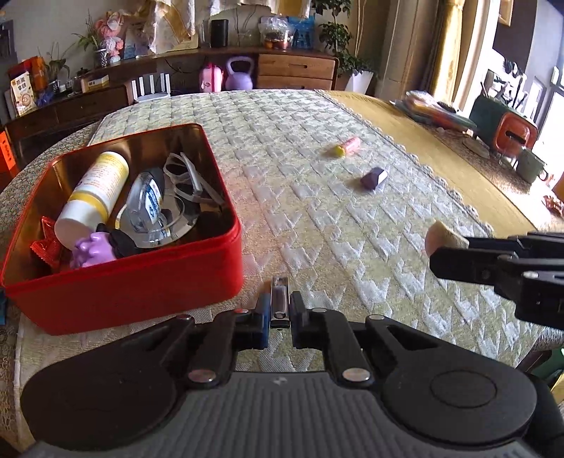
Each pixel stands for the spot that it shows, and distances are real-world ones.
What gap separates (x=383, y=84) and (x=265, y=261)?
192.9 cm

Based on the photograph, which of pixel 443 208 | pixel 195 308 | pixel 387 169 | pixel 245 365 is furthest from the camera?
pixel 387 169

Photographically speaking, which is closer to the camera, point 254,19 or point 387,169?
point 387,169

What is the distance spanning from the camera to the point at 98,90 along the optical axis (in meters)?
1.19

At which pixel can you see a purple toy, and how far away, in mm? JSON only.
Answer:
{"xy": [92, 248], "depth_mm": 137}

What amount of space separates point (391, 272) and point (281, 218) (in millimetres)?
114

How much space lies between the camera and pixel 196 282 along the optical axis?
157 millimetres

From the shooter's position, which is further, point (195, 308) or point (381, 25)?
point (381, 25)

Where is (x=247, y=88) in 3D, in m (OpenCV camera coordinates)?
(-0.196, -0.914, 1.469)

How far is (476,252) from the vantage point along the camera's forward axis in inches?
4.22

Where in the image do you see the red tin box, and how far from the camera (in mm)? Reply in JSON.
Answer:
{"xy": [123, 282], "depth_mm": 133}

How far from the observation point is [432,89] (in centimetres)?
133.1

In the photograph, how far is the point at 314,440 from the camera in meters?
0.04

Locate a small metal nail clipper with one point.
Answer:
(279, 299)

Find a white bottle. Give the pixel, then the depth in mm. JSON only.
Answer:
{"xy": [93, 194], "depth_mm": 186}

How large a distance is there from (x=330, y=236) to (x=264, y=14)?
1.89 metres

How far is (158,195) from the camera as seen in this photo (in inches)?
7.06

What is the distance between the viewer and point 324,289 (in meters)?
0.20

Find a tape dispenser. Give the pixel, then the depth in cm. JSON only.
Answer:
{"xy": [148, 207], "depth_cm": 16.5}

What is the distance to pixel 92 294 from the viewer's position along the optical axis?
0.13 metres

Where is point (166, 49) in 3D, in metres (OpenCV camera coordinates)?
(-0.747, -1.230, 1.318)

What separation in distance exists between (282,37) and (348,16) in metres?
0.51
